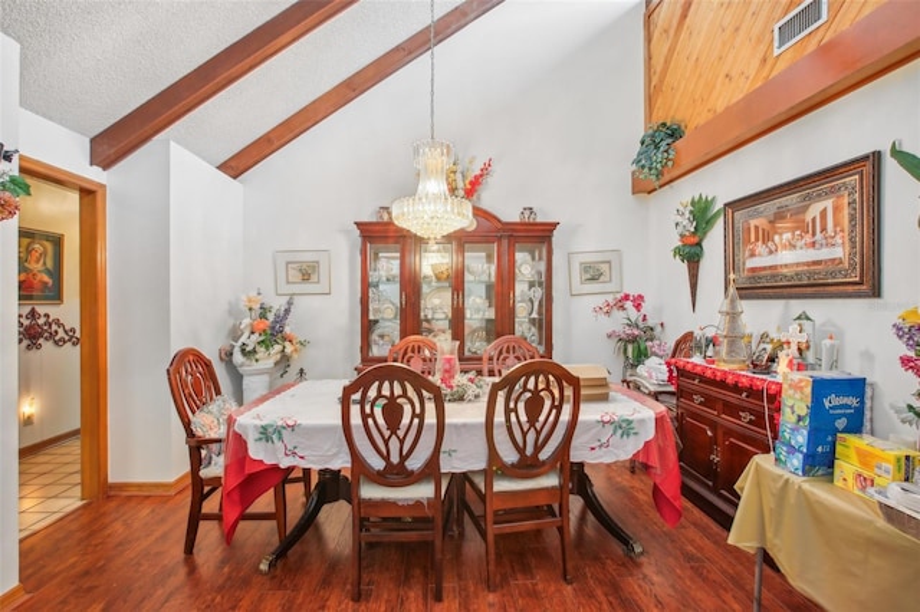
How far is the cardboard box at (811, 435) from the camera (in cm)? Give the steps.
Edge pixels: (779, 434), (835, 444)
Actual size ~ 19.7 cm
Size in the image = sqrt((835 - 779)**2 + (444 - 434)**2) = 57 px
Focal length ~ 440 px
Depth = focal length * actual size / size in the image = 440 * 19.7 / 57 = 152.1 cm
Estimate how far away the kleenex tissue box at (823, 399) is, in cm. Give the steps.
Edge pixels: (780, 401), (866, 401)
Actual size ~ 29.6 cm
Size in the image = 866 - 780 = 86 px
Depth = focal length * actual size / size in the image = 440 * 29.6 / 86 = 151.4 cm
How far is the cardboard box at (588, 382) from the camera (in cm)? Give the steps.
Edge pixels: (567, 368), (606, 369)
Actual size ~ 20.2 cm
Size in the image = sqrt((606 - 567)**2 + (369 - 368)**2) = 39 px
Depth = focal length * actual size / size in the image = 440 * 20.2 / 39 = 227.9 cm
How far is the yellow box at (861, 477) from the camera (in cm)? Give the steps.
Edge pixels: (834, 462), (889, 483)
Actual size ~ 19.1 cm
Size in the image = sqrt((889 - 834)**2 + (483 - 462)**2) = 59 px
Depth = focal length * actual size / size in the image = 440 * 19.1 / 59 = 142.4 cm
